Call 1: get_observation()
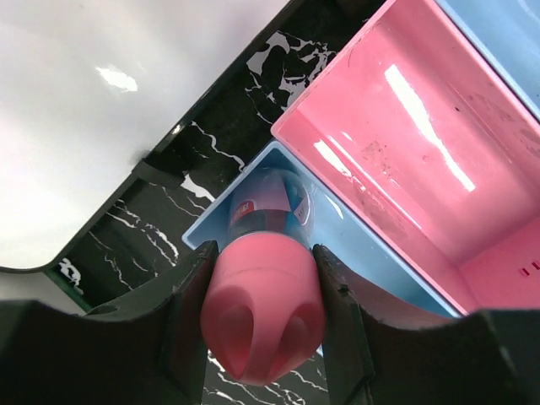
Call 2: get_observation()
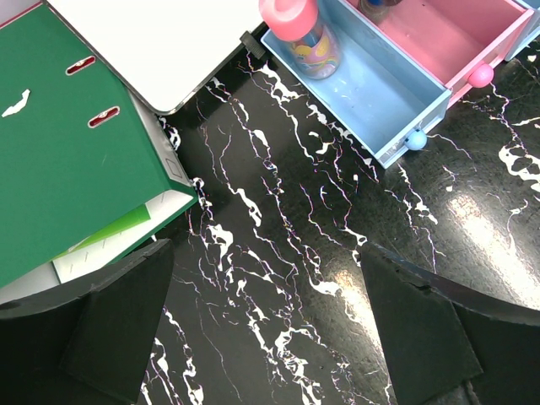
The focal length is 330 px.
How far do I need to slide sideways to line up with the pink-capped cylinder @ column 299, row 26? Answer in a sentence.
The lateral shift required before the jaws line up with the pink-capped cylinder @ column 299, row 26 is 2.3 cm right.

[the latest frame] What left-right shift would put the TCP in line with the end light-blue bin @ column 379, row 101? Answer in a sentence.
To line the gripper up with the end light-blue bin @ column 379, row 101, it needs to move 11.3 cm right.

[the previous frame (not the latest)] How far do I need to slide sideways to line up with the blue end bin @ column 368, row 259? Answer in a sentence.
The side-to-side move that centers the gripper on the blue end bin @ column 368, row 259 is 7.1 cm right.

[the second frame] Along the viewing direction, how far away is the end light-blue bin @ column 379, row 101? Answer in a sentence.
The distance between the lens and the end light-blue bin @ column 379, row 101 is 33.9 cm.

